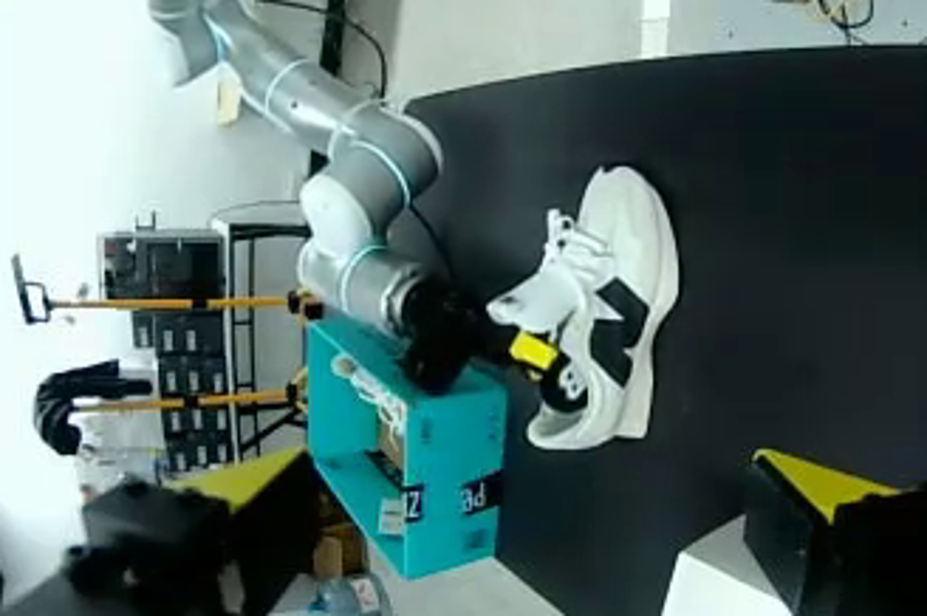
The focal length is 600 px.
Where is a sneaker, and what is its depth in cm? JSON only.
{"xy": [603, 292], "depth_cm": 55.5}
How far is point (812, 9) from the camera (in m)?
1.09
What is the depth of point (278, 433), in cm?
342.8
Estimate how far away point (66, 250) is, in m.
2.60
